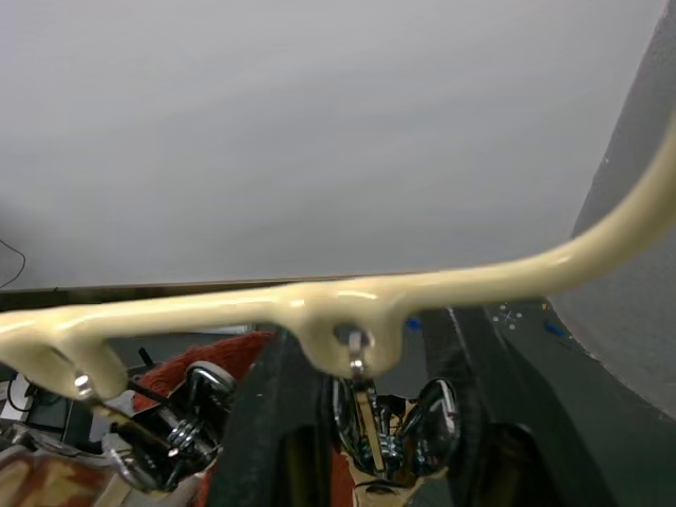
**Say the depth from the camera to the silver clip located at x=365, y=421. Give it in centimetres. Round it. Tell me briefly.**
8 cm or so.

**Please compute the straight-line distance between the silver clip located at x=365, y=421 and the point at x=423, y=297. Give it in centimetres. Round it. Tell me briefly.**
I'd say 3 cm.

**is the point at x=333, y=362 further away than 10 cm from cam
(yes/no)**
no

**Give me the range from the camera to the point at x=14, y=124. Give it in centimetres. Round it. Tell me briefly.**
76 cm.

